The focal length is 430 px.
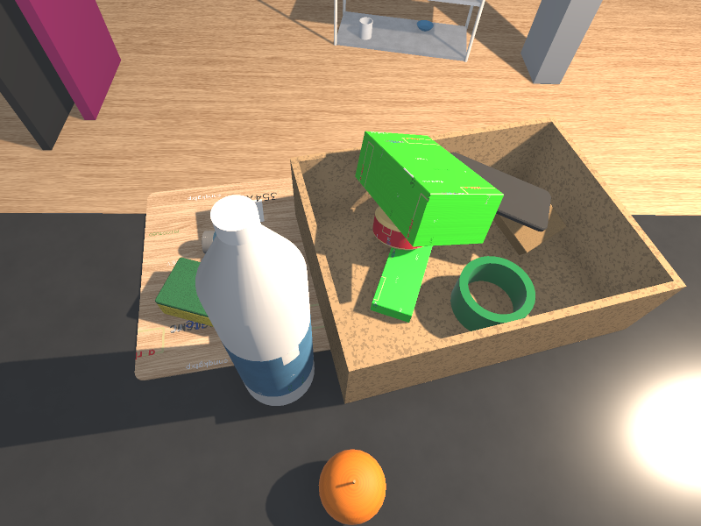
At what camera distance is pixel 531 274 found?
0.631 metres

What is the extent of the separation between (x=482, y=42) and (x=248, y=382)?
2.405 meters

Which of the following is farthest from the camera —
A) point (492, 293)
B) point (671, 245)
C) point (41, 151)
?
point (41, 151)

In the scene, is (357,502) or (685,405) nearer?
(357,502)

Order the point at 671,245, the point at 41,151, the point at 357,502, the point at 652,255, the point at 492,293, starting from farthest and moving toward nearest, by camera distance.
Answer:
the point at 41,151
the point at 671,245
the point at 492,293
the point at 652,255
the point at 357,502

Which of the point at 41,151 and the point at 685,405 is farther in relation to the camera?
the point at 41,151

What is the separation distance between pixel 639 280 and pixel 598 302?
4.50 inches

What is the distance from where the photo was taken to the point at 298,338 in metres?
0.387

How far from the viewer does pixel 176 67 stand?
2069 millimetres

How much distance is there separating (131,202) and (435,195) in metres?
1.504

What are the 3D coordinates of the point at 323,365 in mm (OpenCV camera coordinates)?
(-34, 130, 549)

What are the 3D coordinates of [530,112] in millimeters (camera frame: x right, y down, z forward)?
(839, -700, 2010)

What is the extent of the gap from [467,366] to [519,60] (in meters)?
2.189

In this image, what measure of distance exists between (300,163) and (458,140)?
9.05 inches

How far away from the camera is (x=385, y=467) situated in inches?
19.23

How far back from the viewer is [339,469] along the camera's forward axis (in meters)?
0.431

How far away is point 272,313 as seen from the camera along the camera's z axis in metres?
0.322

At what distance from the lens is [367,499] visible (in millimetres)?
418

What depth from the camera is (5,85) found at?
1489 millimetres

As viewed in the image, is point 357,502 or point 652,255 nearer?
point 357,502

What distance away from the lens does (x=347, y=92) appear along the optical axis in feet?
6.654

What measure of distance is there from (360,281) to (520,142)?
0.327 meters

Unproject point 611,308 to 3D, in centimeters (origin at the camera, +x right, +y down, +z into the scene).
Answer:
(29.3, 5.1, 48.4)
